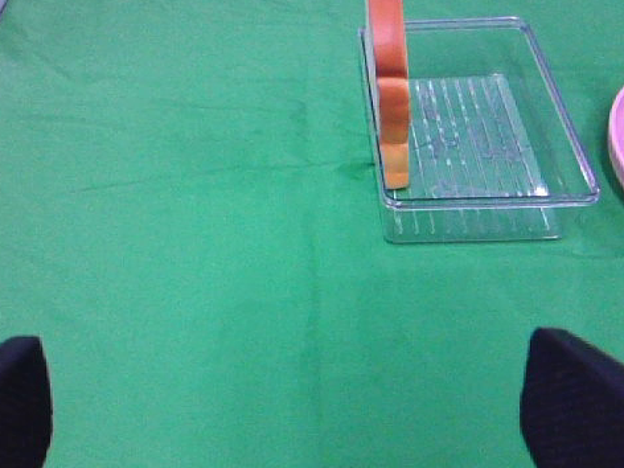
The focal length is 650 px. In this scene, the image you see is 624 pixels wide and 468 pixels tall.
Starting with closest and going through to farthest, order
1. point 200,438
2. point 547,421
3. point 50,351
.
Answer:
point 547,421, point 200,438, point 50,351

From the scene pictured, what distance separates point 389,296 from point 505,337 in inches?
2.87

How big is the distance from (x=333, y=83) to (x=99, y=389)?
0.310 meters

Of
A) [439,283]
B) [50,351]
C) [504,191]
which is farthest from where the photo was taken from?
[504,191]

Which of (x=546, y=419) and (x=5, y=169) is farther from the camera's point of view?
(x=5, y=169)

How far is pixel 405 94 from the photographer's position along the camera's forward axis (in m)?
0.404

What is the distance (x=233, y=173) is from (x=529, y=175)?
218 millimetres

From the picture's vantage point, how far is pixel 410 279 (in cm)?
43.0

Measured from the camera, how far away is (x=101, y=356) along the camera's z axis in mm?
397

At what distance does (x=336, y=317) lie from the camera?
413 mm

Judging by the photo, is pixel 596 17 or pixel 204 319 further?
pixel 596 17

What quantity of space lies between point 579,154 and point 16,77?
457 mm

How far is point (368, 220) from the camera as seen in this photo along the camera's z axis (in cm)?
46.0

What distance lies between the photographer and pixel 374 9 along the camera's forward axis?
1.308 ft

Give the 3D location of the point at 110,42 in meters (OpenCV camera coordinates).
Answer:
(-0.185, -0.176, 0.589)

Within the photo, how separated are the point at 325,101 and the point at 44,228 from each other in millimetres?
241

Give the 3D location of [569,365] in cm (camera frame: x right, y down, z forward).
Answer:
(4.0, 2.0, 10.5)

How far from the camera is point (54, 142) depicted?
0.509m

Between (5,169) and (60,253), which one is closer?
(60,253)

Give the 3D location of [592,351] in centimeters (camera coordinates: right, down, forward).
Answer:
(4.6, 1.9, 11.0)

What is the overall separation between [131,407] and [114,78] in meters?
0.303

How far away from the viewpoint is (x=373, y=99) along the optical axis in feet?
1.450

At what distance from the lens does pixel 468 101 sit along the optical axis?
1.755ft
